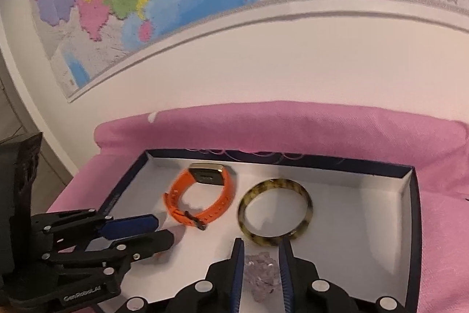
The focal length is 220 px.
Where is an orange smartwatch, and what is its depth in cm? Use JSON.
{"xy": [205, 173], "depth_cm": 21.0}
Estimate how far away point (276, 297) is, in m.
0.14
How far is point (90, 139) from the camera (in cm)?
57.7
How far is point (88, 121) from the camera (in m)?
0.49
